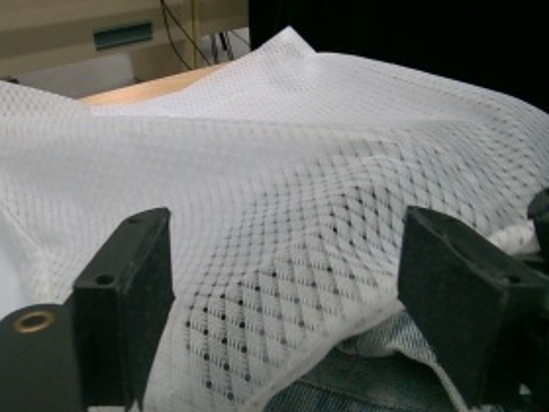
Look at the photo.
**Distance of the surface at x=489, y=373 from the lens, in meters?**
0.074 meters, roughly.

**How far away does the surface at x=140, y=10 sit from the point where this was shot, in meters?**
1.383 meters or so.

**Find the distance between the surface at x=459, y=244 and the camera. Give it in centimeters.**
Maybe 8.5 centimeters.

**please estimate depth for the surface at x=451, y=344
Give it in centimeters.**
Depth: 8.3 centimeters.

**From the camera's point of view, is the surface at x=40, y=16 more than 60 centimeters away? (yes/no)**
yes

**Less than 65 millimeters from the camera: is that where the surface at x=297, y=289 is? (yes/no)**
no

